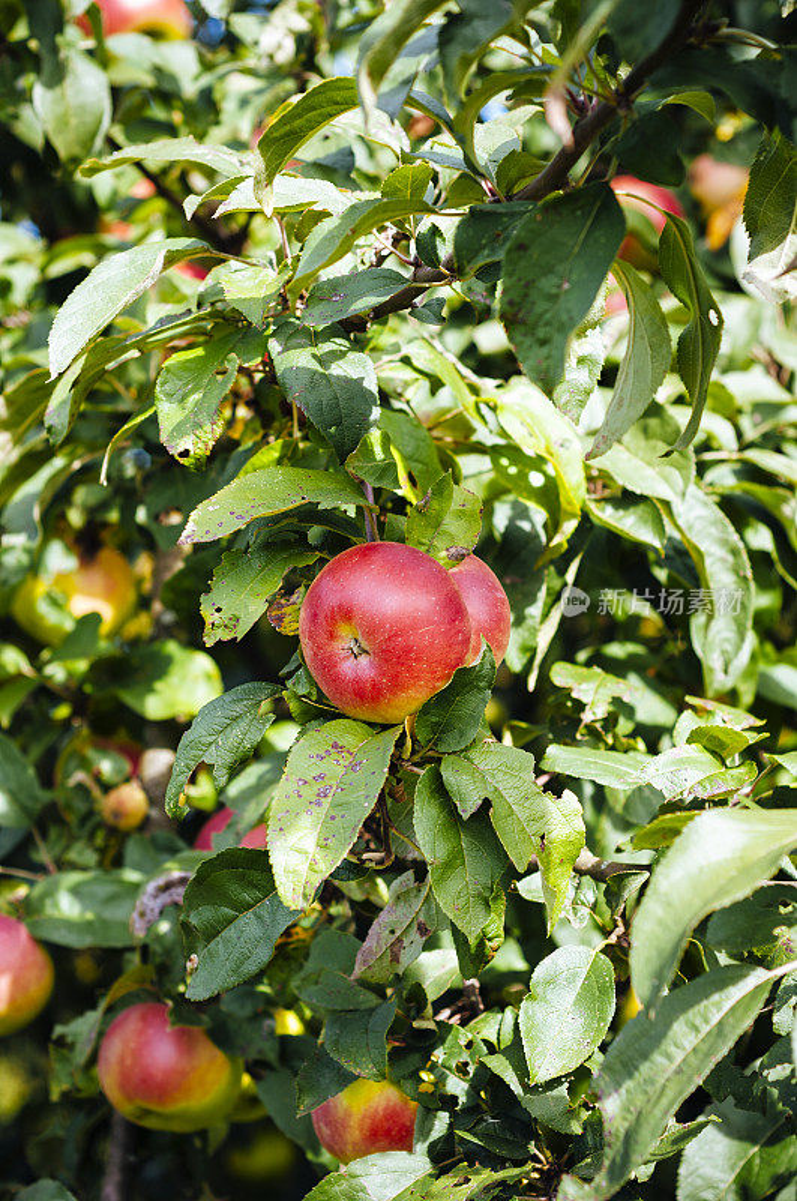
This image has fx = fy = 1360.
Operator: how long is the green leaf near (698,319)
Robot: My estimate is 0.090 m.
